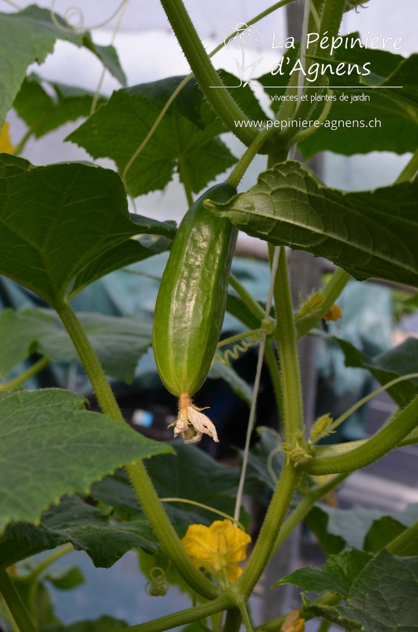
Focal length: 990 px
Q1. Tell me the actual length of the plant stem at x=136, y=468.
A1. I'd guess 18.4 centimeters.

Q2. Estimate the camera's range to the yellow flower at x=217, y=548.
A2. Roughly 58.7 centimeters from the viewpoint.

Q3. In the real world, how wide is the yellow flower at x=217, y=548?
A3. About 3.7 centimeters.

